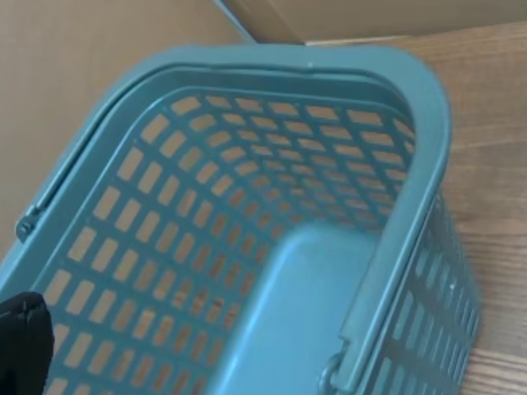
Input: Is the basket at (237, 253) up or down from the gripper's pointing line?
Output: Down.
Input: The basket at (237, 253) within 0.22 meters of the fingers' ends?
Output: No.
